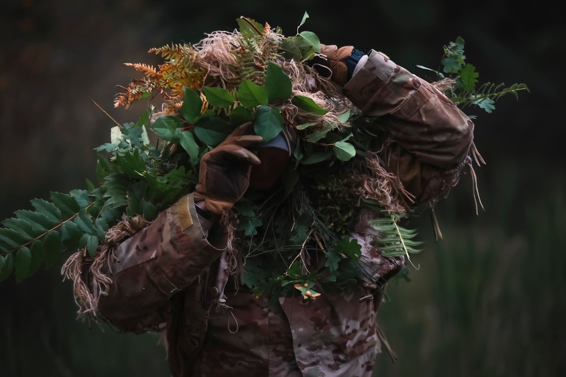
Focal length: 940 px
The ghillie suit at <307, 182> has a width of 2 feet.
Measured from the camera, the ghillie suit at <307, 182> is 6 feet away.
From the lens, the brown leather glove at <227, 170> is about 5 feet away.
